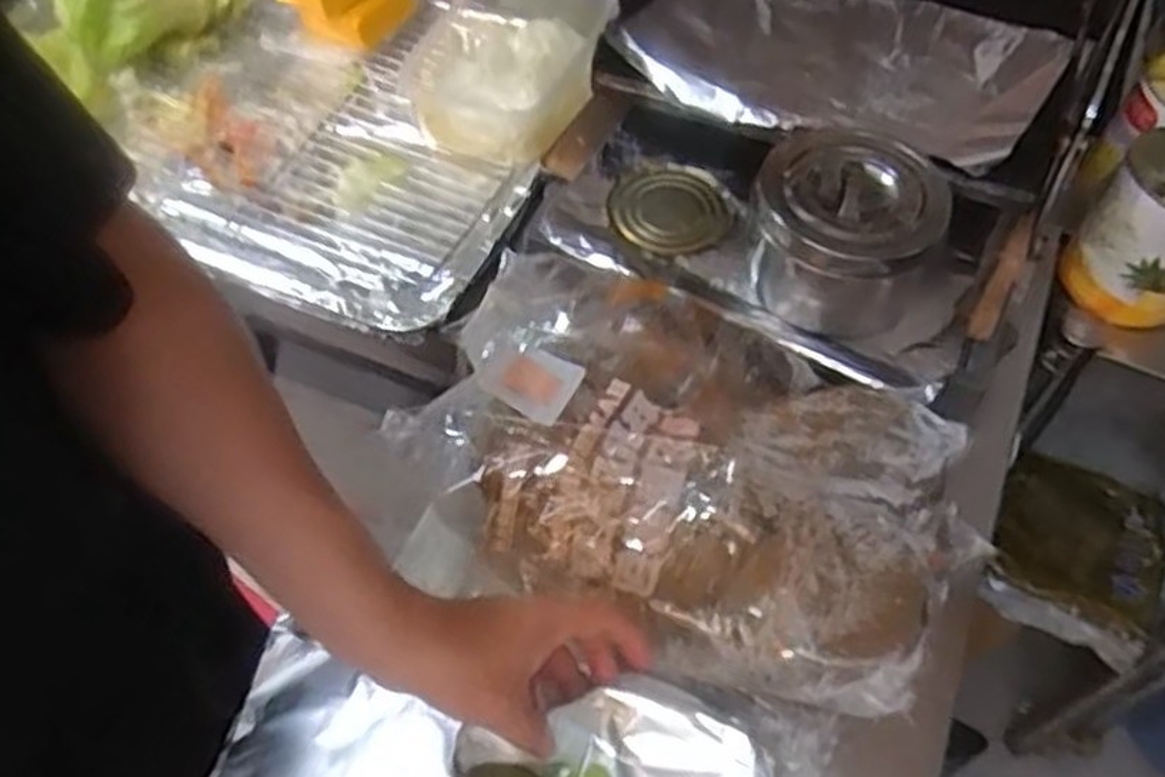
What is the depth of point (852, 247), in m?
0.609
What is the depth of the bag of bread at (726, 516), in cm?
58.4
